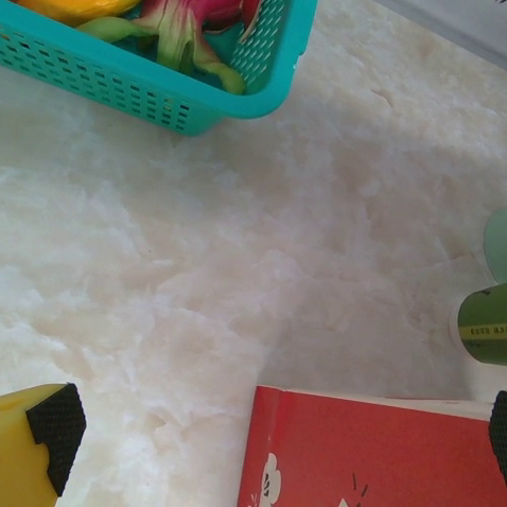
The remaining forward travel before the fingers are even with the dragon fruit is 0.258 meters.
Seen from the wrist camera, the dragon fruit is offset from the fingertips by 0.078 meters to the left.
